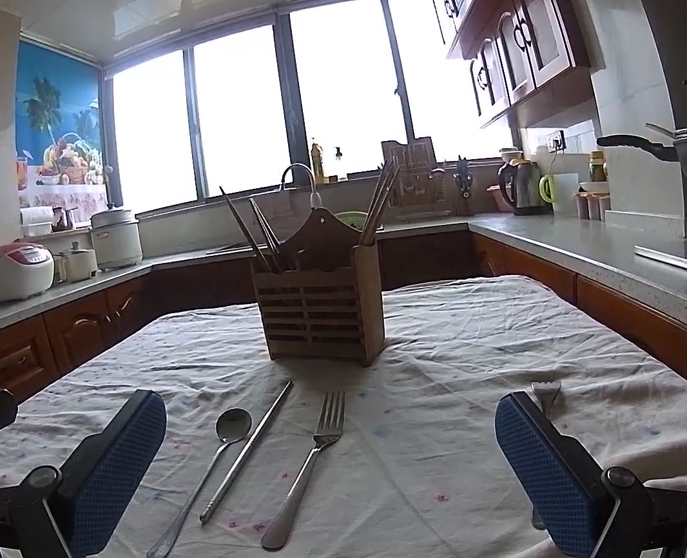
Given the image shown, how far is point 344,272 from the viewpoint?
1.466 ft

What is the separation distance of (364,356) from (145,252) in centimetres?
230.9

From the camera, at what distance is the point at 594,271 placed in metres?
0.55

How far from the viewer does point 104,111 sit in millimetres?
2279

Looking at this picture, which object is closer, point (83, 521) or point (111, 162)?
point (83, 521)

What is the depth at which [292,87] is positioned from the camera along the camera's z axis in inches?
88.11

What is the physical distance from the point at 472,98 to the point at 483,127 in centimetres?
17.9

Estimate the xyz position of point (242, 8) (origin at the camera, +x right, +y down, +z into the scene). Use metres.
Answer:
(-0.635, -1.752, 2.078)

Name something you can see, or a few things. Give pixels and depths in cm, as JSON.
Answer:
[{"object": "wooden utensil holder", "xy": [319, 299], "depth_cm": 46.7}, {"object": "slim metal knife", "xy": [249, 447], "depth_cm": 30.6}, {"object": "fork", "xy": [310, 460], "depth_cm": 28.5}]

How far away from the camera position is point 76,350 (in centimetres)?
117.3

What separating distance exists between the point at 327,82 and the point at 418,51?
61.0cm

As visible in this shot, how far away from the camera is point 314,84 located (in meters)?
2.24

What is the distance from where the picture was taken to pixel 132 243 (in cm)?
184.6

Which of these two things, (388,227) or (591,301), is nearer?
(591,301)

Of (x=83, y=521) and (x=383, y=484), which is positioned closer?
(x=83, y=521)

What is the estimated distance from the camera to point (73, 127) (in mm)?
1970

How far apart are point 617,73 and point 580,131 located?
2.395 ft

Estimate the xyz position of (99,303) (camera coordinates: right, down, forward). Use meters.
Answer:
(-0.948, 0.098, 1.338)
